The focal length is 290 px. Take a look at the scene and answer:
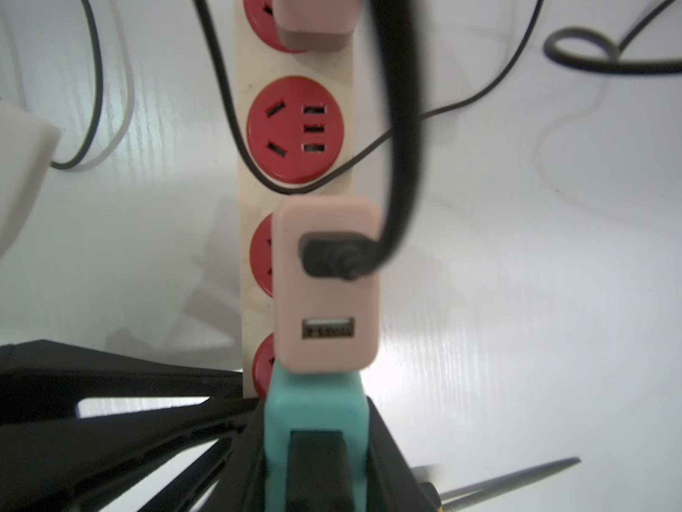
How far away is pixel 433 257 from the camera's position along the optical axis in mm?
145

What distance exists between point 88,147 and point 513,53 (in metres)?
0.198

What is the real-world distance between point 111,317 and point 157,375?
0.163 ft

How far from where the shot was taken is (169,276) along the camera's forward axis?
0.417ft

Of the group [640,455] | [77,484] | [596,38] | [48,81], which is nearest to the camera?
[77,484]

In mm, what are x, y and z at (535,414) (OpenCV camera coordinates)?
(99, 76, 161)

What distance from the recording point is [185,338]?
0.131m

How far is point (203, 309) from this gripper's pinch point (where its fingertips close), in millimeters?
72

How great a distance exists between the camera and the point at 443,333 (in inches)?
5.89

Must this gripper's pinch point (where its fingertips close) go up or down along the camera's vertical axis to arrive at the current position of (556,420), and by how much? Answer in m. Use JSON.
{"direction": "down", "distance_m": 0.031}

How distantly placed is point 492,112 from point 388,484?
5.79 inches

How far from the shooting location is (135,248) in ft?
0.405

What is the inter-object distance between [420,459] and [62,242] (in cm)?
20.1

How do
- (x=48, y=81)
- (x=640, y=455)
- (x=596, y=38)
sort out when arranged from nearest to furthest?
(x=48, y=81)
(x=596, y=38)
(x=640, y=455)

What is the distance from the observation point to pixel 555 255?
0.504ft

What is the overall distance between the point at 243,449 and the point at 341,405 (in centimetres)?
2.7

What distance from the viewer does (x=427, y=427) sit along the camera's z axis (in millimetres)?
153

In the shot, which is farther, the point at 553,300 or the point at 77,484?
the point at 553,300

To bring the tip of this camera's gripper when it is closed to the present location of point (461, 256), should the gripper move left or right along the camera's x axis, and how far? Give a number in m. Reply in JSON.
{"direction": "right", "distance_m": 0.067}

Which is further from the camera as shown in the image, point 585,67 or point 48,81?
point 585,67

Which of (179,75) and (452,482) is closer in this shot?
(179,75)

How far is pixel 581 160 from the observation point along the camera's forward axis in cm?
15.1

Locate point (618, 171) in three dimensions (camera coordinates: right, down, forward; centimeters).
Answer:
(13.4, -3.8, 15.4)

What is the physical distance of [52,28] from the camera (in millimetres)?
110

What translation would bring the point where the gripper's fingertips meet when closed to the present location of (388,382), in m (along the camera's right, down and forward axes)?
(0.032, 0.010, 0.053)

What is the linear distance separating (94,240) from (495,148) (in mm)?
192

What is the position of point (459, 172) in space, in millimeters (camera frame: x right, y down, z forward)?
(55, -37, 143)
